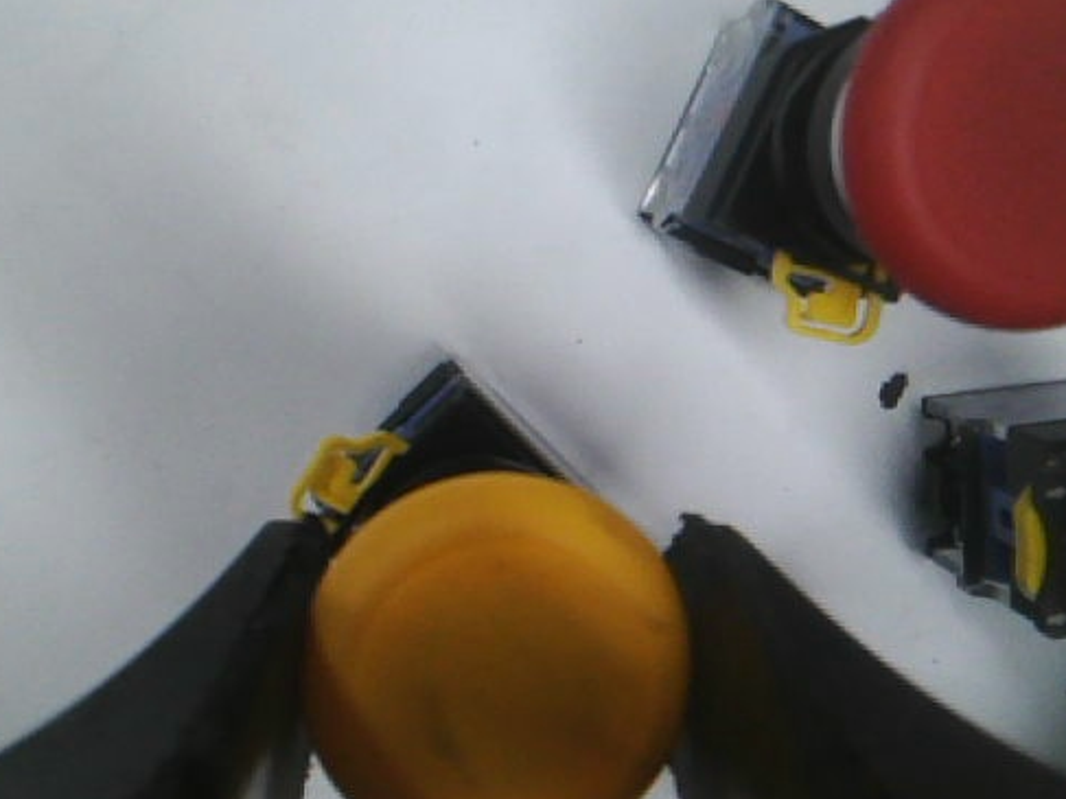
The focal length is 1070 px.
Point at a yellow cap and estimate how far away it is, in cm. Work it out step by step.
Pixel: (497, 670)
Endpoints: (307, 667), (688, 667)
Apparent span = 688 - 307 = 381 px
Physical span: about 3.9 cm
Depth = focal length * physical span / apparent span = 1070 * 3.9 / 381 = 11.0 cm
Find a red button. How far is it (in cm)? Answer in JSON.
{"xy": [1016, 136], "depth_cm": 10.1}
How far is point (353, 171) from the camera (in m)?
0.167
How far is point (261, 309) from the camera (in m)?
0.168
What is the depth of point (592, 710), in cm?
10.6
